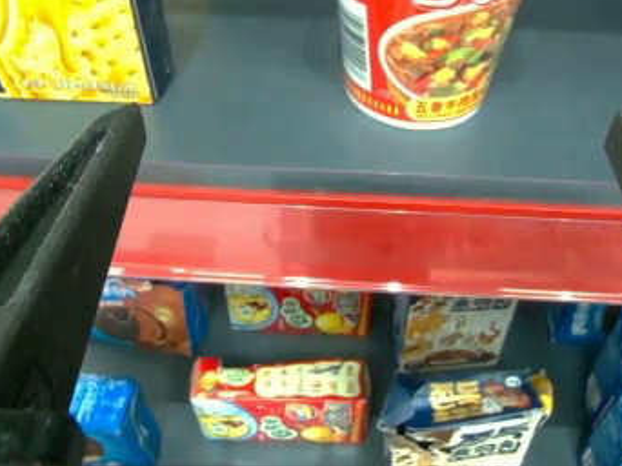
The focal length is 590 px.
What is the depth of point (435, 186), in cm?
23.0
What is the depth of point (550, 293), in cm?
23.6
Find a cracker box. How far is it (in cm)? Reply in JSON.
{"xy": [282, 401], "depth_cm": 49.9}
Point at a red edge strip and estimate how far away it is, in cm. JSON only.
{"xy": [435, 244], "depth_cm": 23.3}
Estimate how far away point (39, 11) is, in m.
0.238
